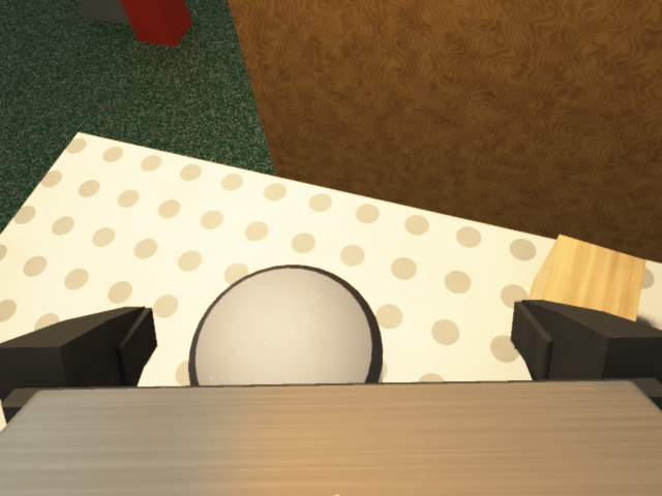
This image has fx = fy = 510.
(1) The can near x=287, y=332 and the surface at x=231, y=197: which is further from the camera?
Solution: surface at x=231, y=197
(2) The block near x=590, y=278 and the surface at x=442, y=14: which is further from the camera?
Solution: surface at x=442, y=14
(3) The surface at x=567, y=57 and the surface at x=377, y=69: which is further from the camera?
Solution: surface at x=377, y=69
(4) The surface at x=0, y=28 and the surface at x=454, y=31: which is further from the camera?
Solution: surface at x=0, y=28
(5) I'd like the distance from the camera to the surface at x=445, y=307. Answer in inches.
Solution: 12.2
